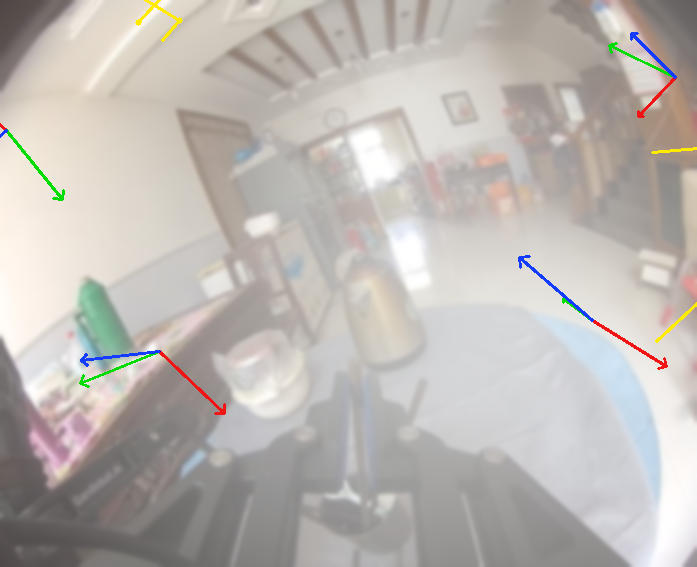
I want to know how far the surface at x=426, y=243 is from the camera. 137.4 inches
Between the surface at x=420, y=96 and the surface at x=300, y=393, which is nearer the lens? the surface at x=300, y=393
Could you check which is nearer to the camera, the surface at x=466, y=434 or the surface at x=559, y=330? the surface at x=466, y=434
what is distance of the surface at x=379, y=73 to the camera 137.4 inches
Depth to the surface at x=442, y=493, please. 2.0 inches
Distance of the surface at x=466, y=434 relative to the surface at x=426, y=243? 131.9 inches
